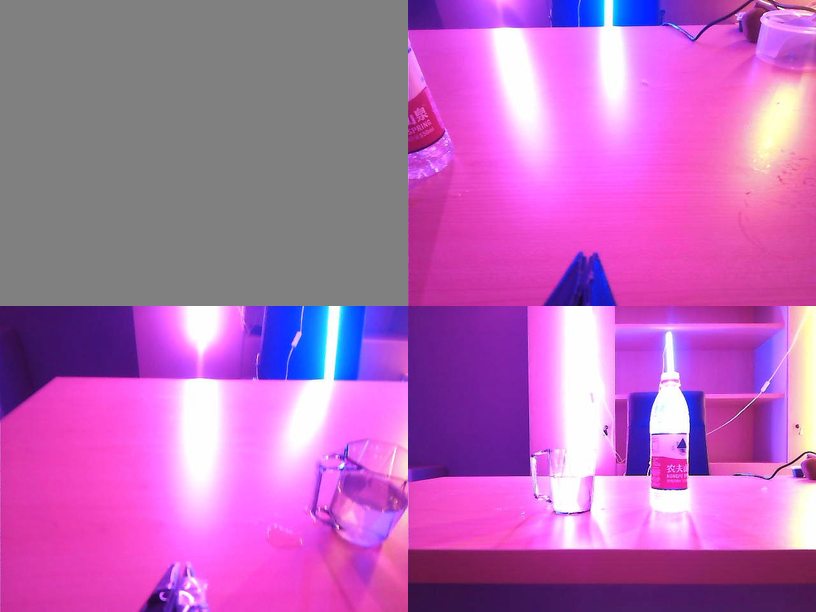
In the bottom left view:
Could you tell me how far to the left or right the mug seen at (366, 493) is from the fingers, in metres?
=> It comes to 0.168 m right.
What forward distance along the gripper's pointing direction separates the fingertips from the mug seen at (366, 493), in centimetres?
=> I'd say 18.0 cm.
